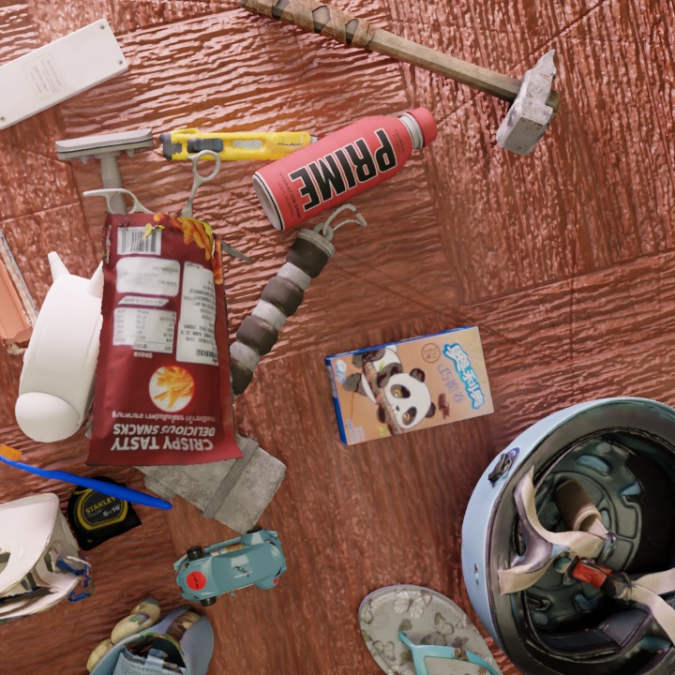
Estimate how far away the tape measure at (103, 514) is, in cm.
81.1
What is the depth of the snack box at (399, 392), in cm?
83.9
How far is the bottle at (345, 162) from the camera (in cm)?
81.1
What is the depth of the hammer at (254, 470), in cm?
80.6
